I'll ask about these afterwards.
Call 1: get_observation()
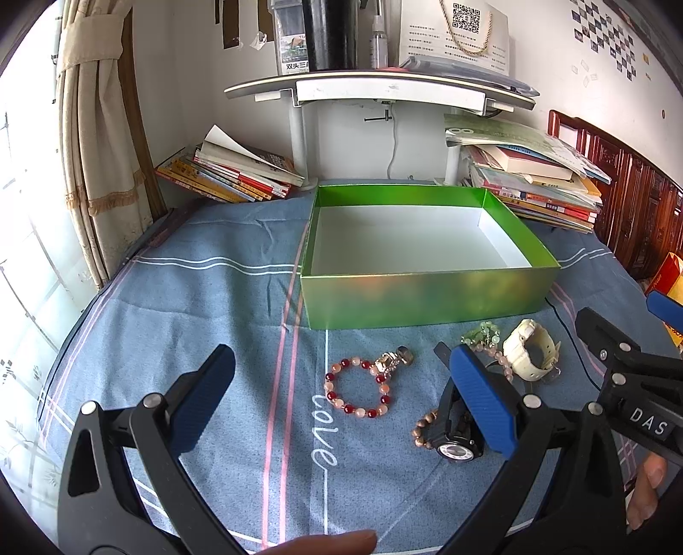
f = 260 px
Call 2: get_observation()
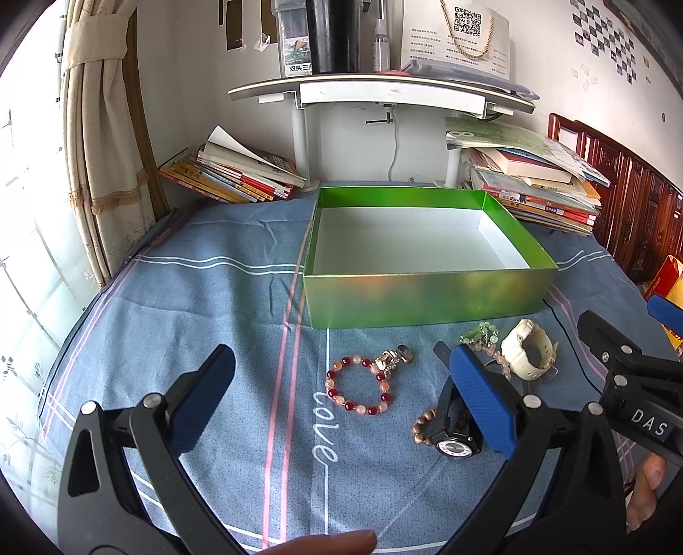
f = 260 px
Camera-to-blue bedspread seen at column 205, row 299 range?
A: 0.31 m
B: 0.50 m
A
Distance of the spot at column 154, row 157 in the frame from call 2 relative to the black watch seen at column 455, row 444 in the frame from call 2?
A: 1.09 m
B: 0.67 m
B
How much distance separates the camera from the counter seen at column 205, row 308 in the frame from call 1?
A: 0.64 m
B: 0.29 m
B
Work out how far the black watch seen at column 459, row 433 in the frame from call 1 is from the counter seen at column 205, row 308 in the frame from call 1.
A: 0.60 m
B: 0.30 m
B
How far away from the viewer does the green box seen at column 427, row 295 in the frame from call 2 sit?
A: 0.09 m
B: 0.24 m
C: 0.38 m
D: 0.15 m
B
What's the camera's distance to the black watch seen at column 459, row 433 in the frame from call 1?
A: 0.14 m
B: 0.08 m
A
